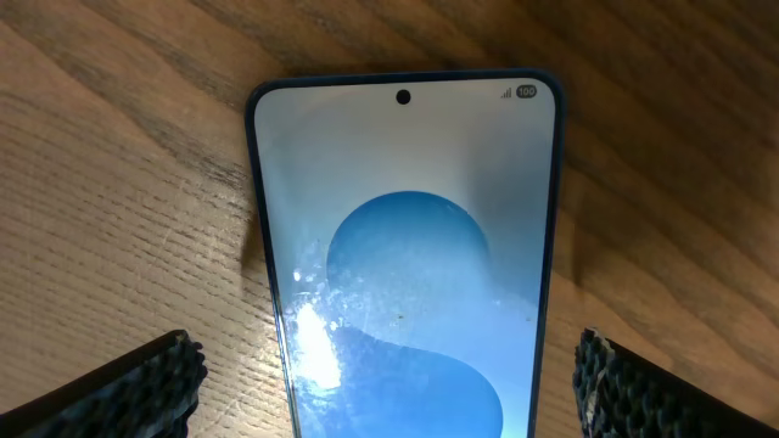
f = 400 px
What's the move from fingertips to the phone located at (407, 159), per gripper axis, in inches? 0.2 inches right, 1.7 inches up and 1.0 inches forward
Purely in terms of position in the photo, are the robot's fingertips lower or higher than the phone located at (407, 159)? lower
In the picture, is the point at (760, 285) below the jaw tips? no
